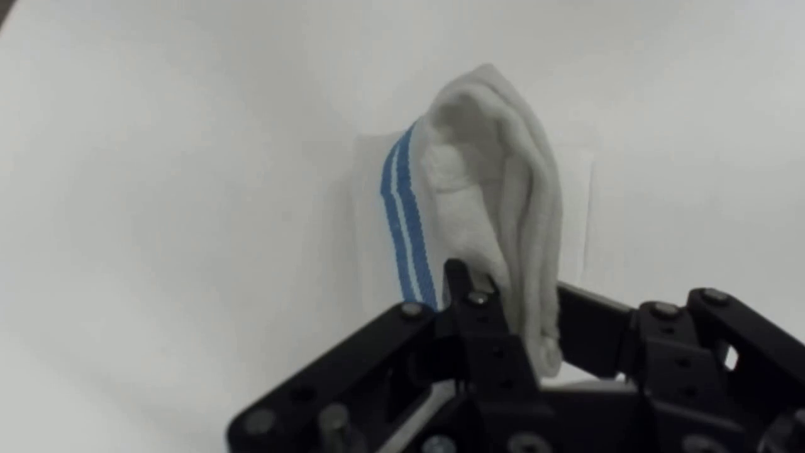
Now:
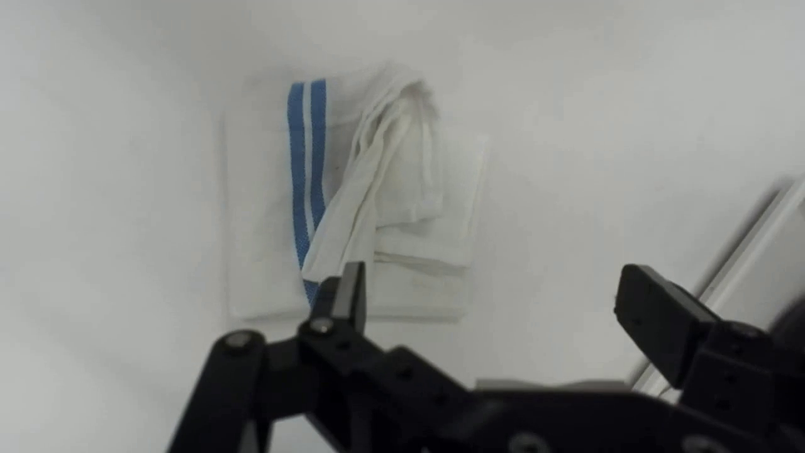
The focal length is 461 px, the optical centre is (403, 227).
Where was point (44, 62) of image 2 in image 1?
[193, 140]
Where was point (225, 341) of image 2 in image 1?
on the gripper
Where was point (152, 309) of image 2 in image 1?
hidden
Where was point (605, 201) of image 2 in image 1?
[763, 226]
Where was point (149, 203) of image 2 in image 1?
[297, 272]
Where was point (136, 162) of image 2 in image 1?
[282, 232]
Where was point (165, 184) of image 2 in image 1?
[311, 252]
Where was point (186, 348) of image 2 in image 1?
hidden
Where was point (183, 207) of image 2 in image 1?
[330, 274]
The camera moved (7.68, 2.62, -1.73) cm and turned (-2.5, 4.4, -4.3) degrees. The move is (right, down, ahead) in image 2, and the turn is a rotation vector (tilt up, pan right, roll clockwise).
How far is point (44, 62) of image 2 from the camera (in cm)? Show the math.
Match in image 1: (193, 140)
Lens distortion: small
With the camera's turn undone = (193, 140) rotated by (2.5, -4.4, 4.3) degrees = (155, 97)
Parallax in x = 155 - 44 = 111 px
Pixels from centre = 155 - 403 = -248 px
Depth = (focal length * move right - pixels from centre * move ahead) / parallax = (461 * 7.68 - (-248) * (-1.73)) / 111 = (3540.48 - 429.04) / 111 = 3111.44 / 111 = 28.0 cm
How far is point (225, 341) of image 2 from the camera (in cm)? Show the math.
Match in image 1: it moves with the camera, so can't triangulate
Depth ~ 10.6 cm
